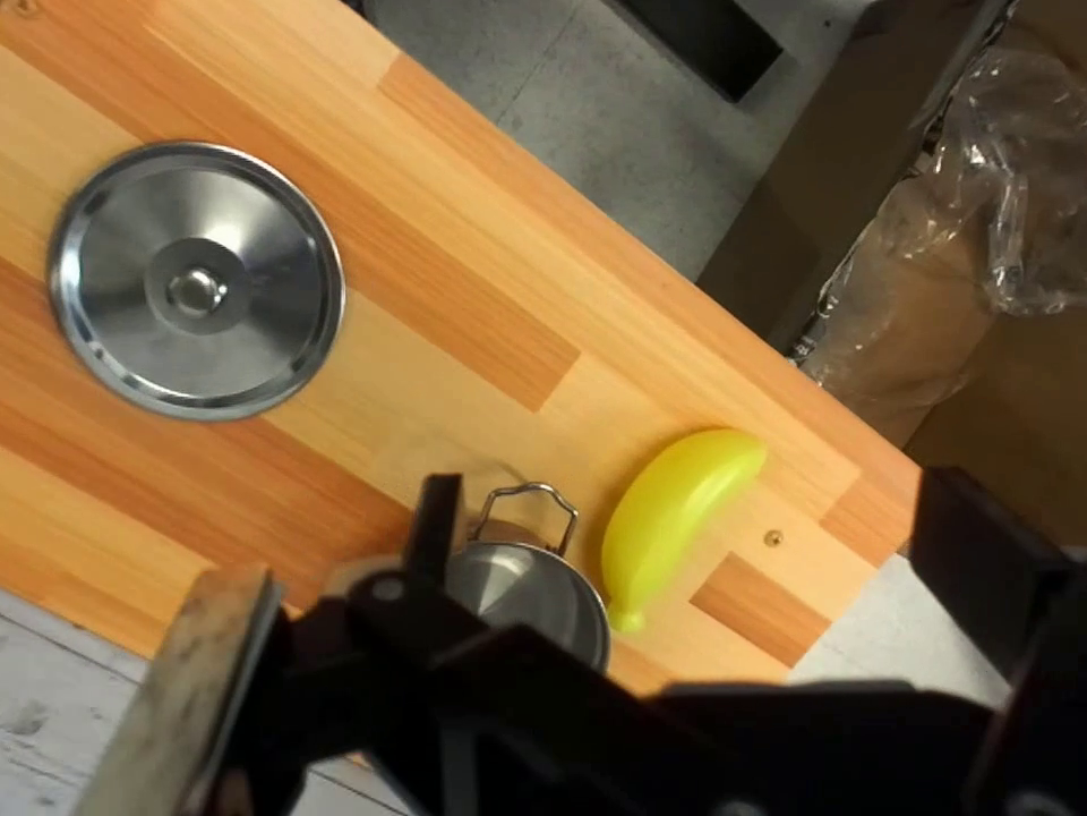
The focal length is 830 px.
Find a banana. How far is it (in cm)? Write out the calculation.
Pixel: (705, 466)
Edges: (627, 489), (693, 539)
Span in the image = √((693 - 627)² + (539 - 489)²) = 83 px
Actual span ≈ 3.2 cm
Depth = focal length × actual span / span in the image = 830 × 3.2 / 83 = 32.0 cm
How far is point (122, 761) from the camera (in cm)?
8.3
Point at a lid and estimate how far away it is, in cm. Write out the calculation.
Pixel: (197, 287)
Edges: (99, 378), (292, 185)
Span in the image = √((292 - 99)² + (378 - 185)²) = 273 px
Actual span ≈ 9.7 cm
Depth = focal length × actual span / span in the image = 830 × 9.7 / 273 = 29.5 cm
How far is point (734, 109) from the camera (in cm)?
93.3
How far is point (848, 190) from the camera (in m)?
0.668
